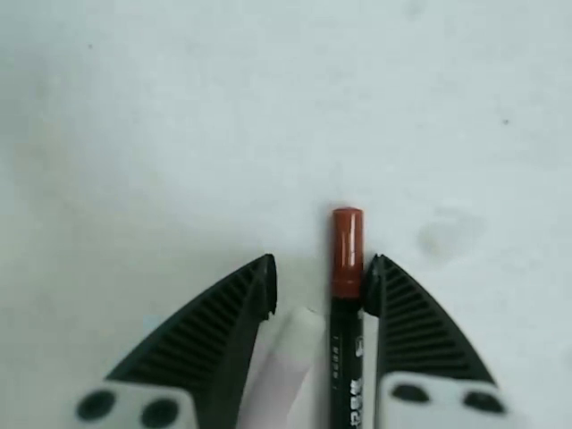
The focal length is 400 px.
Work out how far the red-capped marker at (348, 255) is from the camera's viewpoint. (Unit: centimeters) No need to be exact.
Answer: 12 cm
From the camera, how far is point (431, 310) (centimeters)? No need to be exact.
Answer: 10 cm
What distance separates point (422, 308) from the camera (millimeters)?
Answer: 102 mm
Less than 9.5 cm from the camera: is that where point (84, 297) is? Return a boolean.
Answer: false
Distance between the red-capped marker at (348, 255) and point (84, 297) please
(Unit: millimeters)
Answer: 86 mm
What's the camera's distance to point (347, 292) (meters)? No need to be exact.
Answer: 0.12 m
